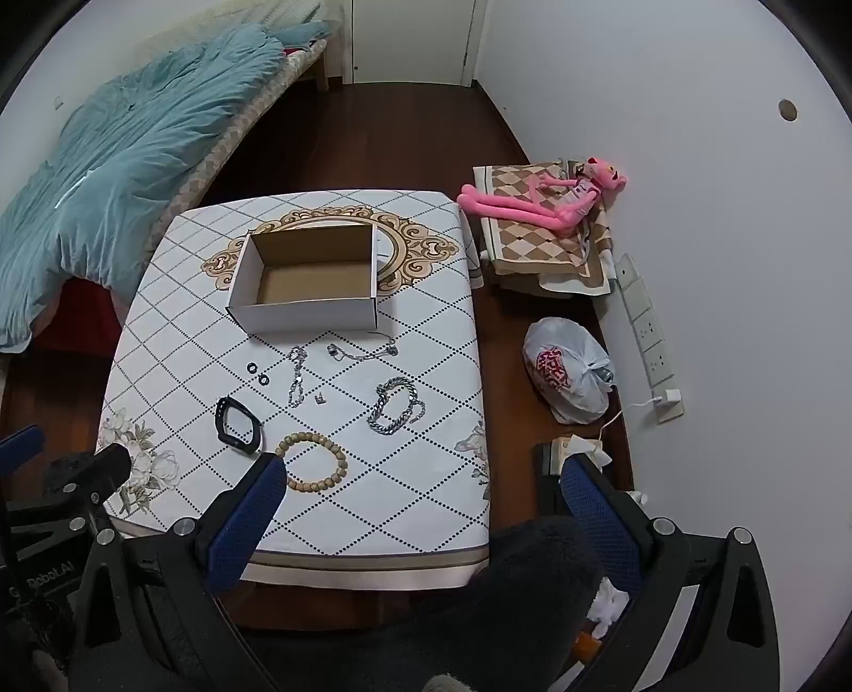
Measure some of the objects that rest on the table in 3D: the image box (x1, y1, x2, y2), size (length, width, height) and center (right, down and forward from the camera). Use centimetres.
1. open cardboard box: [226, 223, 378, 334]; [18.7, 14.0, 6.9]; [-15.9, -8.9, 40.4] cm

